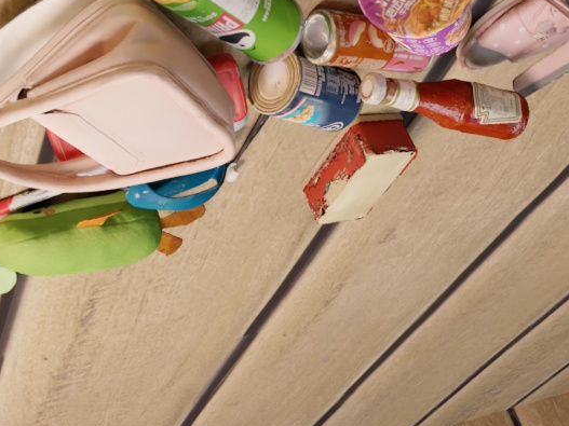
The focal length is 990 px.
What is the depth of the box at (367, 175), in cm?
127.6
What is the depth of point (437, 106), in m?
1.069
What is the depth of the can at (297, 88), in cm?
105.7
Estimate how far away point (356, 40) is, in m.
1.011
